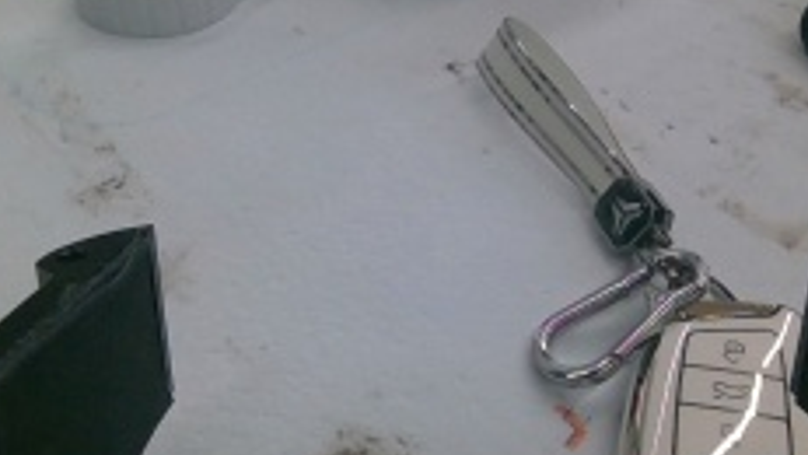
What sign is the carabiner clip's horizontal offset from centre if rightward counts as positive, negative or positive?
positive
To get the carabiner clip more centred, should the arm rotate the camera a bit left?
no
